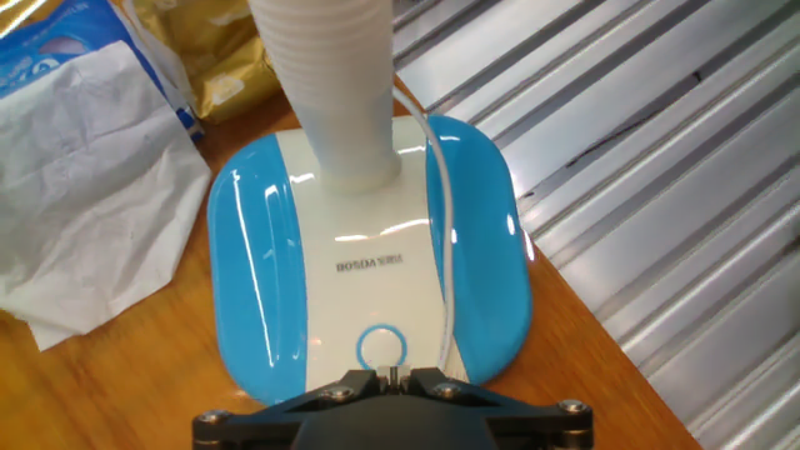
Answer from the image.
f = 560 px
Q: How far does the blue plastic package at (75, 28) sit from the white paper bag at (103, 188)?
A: 97 mm
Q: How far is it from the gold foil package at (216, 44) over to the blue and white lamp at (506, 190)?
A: 205 mm
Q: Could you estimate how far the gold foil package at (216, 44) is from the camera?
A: 360 mm
